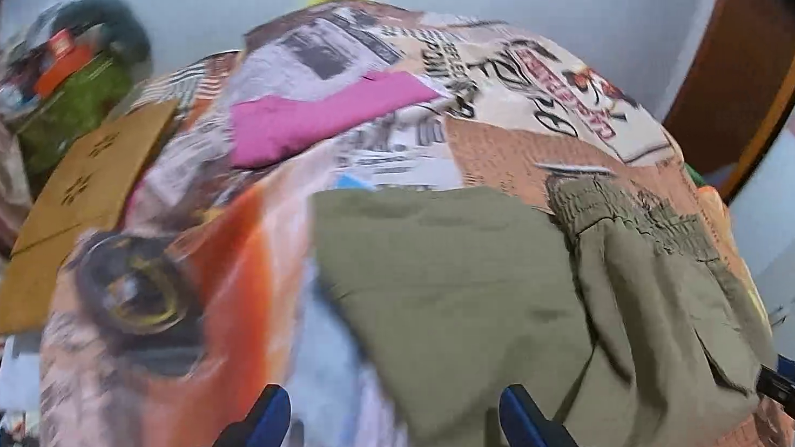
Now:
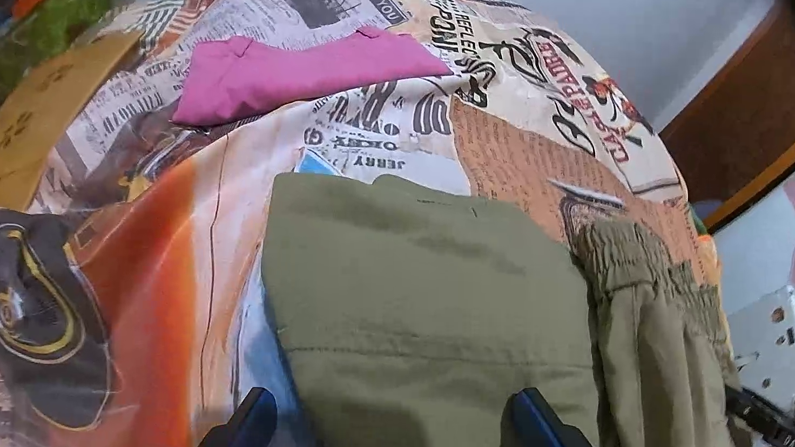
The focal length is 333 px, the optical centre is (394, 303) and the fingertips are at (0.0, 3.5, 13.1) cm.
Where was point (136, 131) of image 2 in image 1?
[204, 175]
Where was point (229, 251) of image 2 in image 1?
[291, 247]
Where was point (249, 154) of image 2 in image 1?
[295, 181]
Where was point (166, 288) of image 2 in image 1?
[245, 276]
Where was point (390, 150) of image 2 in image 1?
[400, 161]
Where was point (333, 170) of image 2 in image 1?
[361, 181]
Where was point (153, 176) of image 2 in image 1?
[224, 205]
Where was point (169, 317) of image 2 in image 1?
[250, 294]
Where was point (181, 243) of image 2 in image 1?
[254, 247]
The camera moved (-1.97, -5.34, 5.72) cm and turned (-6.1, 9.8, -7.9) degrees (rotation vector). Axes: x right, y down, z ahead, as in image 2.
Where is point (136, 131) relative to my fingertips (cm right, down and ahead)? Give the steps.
Same point in image 1: (204, 175)
Lens distortion: too large to triangulate
Depth ~ 17.3 cm
Right of the camera ~ -20.1 cm
Down from the camera ~ -13.4 cm
From the fingertips = (right, down, depth) - fingertips = (-20.1, -13.4, 17.3) - (0.0, 3.5, 13.1) = (-20.1, -16.9, 4.2) cm
Between the fingers? no
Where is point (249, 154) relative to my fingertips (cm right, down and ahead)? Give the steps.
Same point in image 1: (295, 181)
Lens distortion: too large to triangulate
Depth ~ 17.5 cm
Right of the camera ~ -8.9 cm
Down from the camera ~ -9.1 cm
From the fingertips = (right, down, depth) - fingertips = (-8.9, -9.1, 17.5) - (0.0, 3.5, 13.1) = (-8.9, -12.6, 4.4) cm
Between the fingers? no
